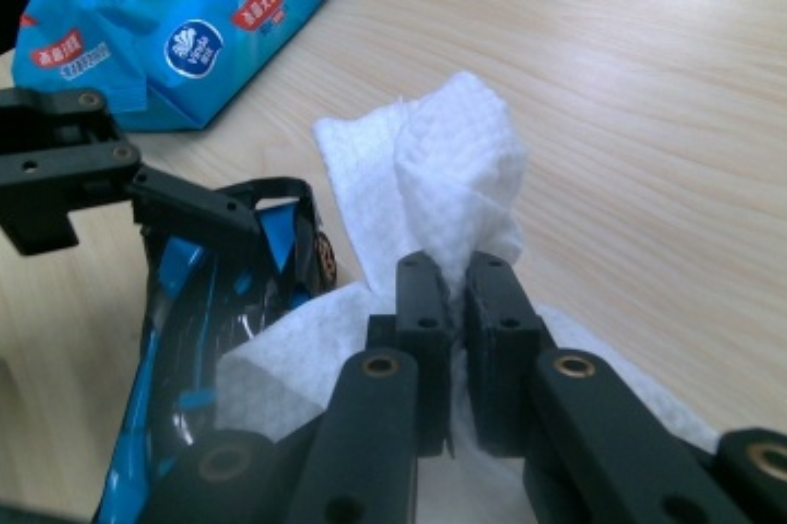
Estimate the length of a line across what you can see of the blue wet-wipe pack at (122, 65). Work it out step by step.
Real size ≈ 13.7 cm
Edges: (14, 65), (261, 65)
Size in pixels = 261 - 14 = 247 px
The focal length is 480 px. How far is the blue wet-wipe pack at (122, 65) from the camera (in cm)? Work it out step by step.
Depth = focal length × real size / size in pixels = 480 × 13.7 / 247 = 26.6 cm
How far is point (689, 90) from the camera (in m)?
0.208
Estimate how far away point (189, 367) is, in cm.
14.8
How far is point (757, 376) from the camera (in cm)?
13.4
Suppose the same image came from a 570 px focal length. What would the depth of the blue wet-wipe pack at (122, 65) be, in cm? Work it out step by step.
Depth = focal length × real size / size in pixels = 570 × 13.7 / 247 = 31.6 cm
